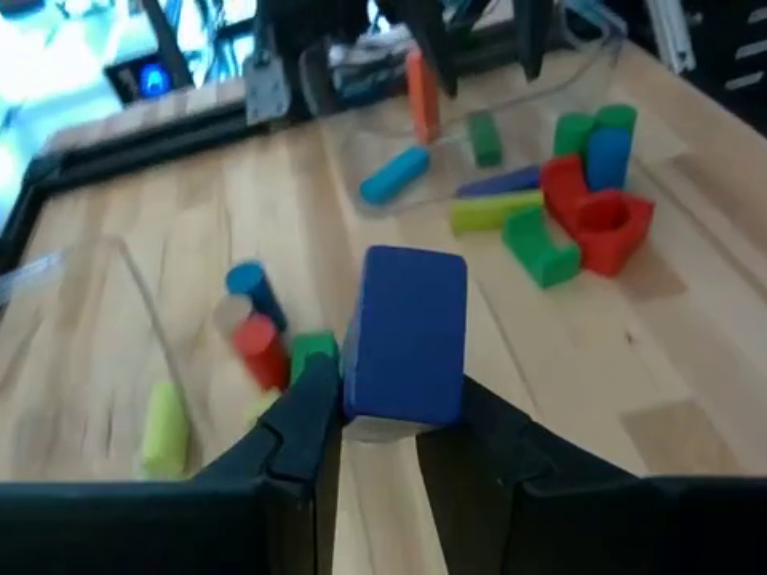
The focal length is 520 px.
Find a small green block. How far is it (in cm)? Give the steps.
Pixel: (574, 126)
Edge pixels: (572, 153), (577, 113)
Size in pixels = sqrt((577 - 572)^2 + (153 - 113)^2) = 40 px
Actual size ≈ 3.1 cm
Distance = focal length * actual size / size in pixels = 520 * 3.1 / 40 = 40.3 cm
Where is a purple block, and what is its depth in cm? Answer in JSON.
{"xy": [518, 181], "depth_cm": 44.8}
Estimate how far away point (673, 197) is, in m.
0.413
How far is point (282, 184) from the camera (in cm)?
55.2
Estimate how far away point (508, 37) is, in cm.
59.6
